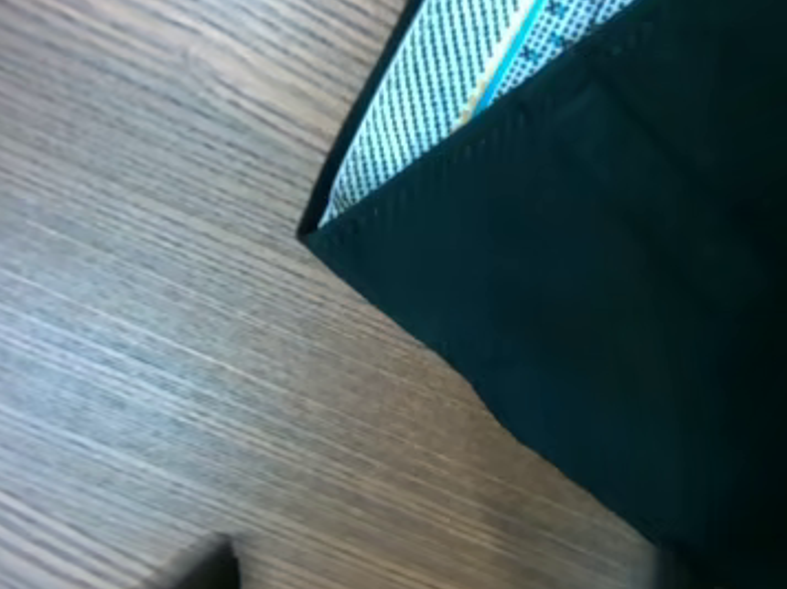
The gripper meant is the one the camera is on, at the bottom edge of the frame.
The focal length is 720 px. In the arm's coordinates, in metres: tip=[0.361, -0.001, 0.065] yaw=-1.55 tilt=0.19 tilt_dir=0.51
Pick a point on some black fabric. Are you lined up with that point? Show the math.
Black fabric: at (766, 259)
Where the gripper would land: (468, 413)
Offset right in the picture: about 0.051 m
Offset up in the picture: about 0.035 m
Picture right, in the arm's axes = (cos(yaw), sin(yaw)) = (cos(-1.55), sin(-1.55)) = (0.021, -1.000)
Picture up, in the arm's axes = (-sin(yaw), cos(yaw)) = (1.000, 0.021)
Move = offset right * picture right + offset up * picture up = 0.051 * (0.021, -1.000) + 0.035 * (1.000, 0.021) = (0.036, -0.050) m
Target = tip + move = (0.361, -0.001) + (0.036, -0.050) = (0.397, -0.051) m
Distance to move = sqrt(0.036^2 + (-0.050)^2) = 0.062 m
Lined up (within 0.02 m)? 0.062 >= 0.02, so no
